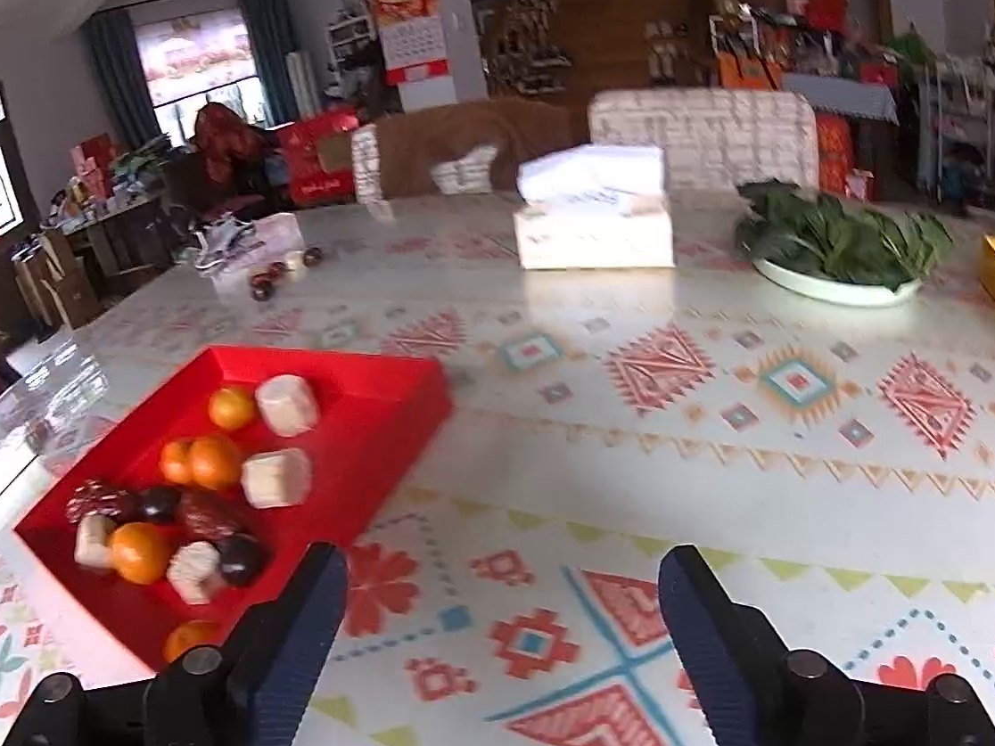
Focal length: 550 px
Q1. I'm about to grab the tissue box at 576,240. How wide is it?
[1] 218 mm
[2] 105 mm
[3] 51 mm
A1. 3

